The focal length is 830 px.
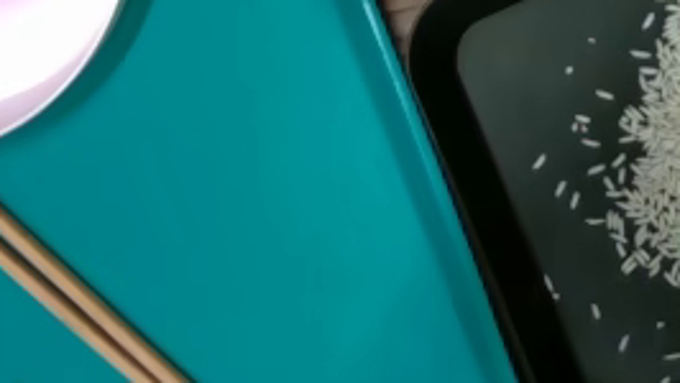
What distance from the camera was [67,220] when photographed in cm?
35.1

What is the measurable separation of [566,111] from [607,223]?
0.04 metres

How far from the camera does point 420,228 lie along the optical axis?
1.022 feet

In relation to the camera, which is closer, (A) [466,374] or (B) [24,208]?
(A) [466,374]

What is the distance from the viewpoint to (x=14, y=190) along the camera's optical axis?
1.166 feet

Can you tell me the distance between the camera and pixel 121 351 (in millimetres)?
349

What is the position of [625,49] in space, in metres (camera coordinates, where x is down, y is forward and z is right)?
(-0.050, 0.281, 0.101)

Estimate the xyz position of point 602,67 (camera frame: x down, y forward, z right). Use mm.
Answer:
(-44, 285, 93)

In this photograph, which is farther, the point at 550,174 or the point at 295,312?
the point at 295,312

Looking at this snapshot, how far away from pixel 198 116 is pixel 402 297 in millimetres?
105

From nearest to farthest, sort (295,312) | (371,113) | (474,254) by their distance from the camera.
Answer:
(474,254)
(371,113)
(295,312)

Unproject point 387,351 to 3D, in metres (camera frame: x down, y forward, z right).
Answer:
(0.061, 0.323, 0.019)

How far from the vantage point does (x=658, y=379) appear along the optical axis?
0.975 feet

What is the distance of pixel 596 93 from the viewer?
28.7cm

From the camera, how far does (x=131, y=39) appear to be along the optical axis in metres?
0.33

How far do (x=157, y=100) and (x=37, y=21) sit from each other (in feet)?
0.18

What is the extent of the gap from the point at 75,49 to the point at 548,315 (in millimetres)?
204

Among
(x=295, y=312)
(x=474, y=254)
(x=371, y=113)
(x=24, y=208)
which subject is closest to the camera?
(x=474, y=254)

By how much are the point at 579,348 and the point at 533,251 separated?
40mm

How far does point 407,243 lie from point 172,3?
0.423 ft

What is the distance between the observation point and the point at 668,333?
293 mm

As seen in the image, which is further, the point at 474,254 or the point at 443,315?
the point at 443,315

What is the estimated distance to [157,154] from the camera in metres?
0.34
